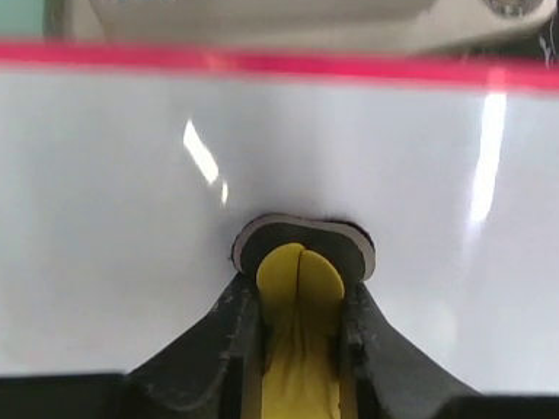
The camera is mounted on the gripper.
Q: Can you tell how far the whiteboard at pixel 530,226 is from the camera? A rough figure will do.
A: 0.14 m.
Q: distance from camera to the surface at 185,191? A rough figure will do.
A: 0.14 m.
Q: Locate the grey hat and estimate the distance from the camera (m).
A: I can't tell, because I don't see any grey hat.
